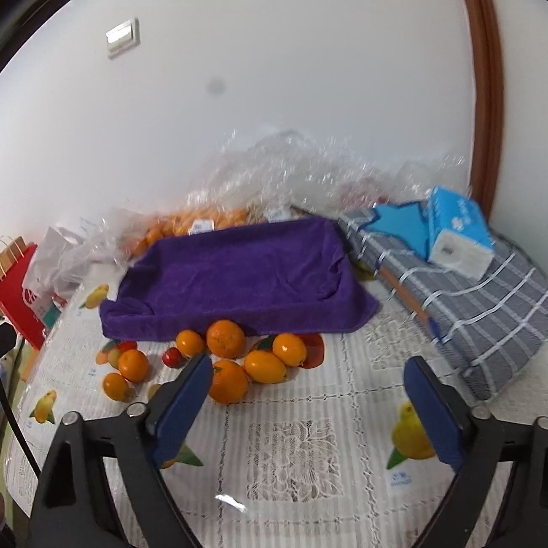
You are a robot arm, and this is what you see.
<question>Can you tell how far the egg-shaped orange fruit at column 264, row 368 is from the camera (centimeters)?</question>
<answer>23.7 cm</answer>
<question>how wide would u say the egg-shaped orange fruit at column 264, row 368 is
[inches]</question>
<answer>1.6 in</answer>
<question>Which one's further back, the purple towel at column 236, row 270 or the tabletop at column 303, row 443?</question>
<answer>The purple towel</answer>
